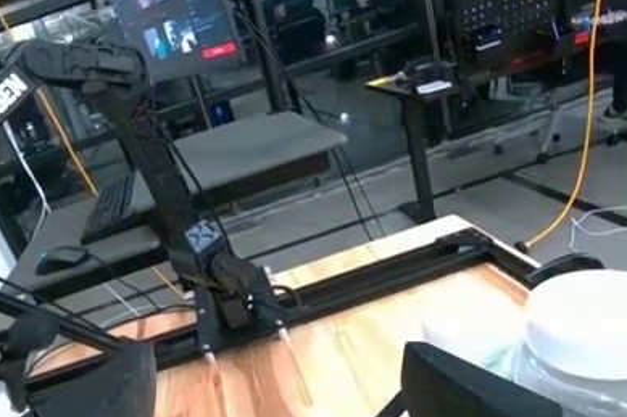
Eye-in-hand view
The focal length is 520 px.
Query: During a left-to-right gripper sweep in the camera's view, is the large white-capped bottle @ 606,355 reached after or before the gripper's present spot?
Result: After.
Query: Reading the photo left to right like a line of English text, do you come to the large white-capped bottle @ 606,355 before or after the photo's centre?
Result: After.
